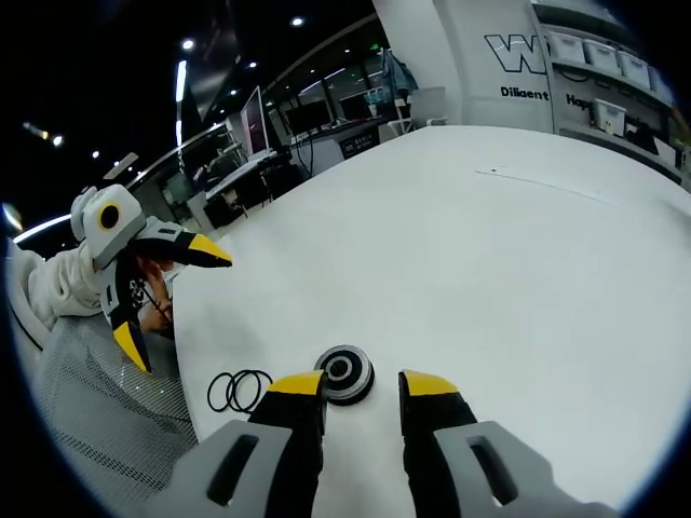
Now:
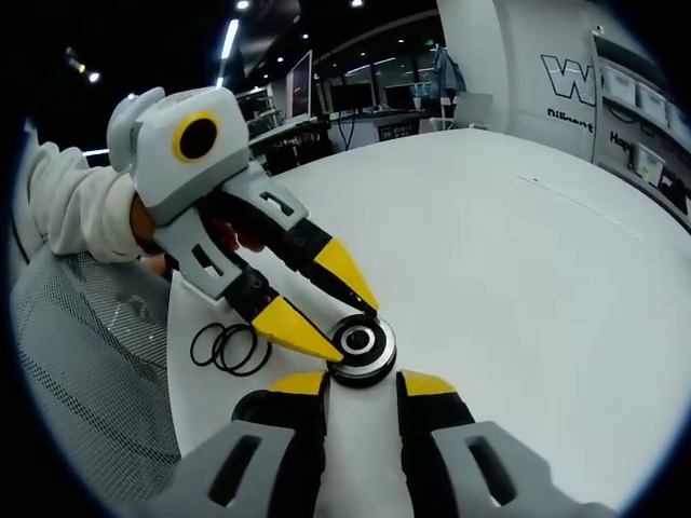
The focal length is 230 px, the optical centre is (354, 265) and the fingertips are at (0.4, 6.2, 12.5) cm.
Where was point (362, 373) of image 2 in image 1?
[347, 394]
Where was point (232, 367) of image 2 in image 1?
[246, 407]
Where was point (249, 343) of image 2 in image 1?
[255, 385]
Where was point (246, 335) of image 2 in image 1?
[251, 378]
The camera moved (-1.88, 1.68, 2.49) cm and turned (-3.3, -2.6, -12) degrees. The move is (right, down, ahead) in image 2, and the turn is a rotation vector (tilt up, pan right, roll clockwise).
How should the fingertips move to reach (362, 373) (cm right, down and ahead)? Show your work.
Same point in image 1: (347, 394)
Lens distortion: too large to triangulate
Depth ≈ 11.1 cm
Right of the camera ≈ 0.4 cm
Down from the camera ≈ 5.7 cm
Offset = (right, down, depth) - fingertips = (0.4, 5.7, 11.1) - (0.4, 6.2, 12.5) = (0.0, -0.5, -1.4) cm
Between the fingers? yes
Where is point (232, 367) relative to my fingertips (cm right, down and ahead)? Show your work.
Same point in image 1: (246, 407)
Lens distortion: too large to triangulate
Depth ≈ 13.8 cm
Right of the camera ≈ -8.9 cm
Down from the camera ≈ 7.4 cm
Offset = (right, down, depth) - fingertips = (-8.9, 7.4, 13.8) - (0.4, 6.2, 12.5) = (-9.3, 1.2, 1.3) cm
Between the fingers? no
